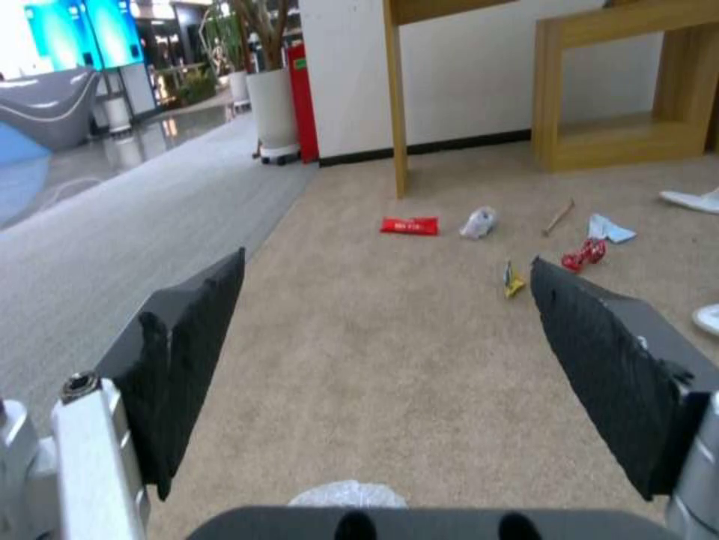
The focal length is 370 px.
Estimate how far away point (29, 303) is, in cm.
142.9
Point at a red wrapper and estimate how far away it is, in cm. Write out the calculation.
Position in the image: (418, 226)
Edges: (382, 226), (438, 226)
Apparent size = 438 - 382 = 56 px
True size ~ 20.9 cm
Distance = focal length * true size / apparent size = 370 * 20.9 / 56 = 138.1 cm
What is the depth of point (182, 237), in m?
1.76
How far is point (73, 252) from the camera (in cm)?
183.5
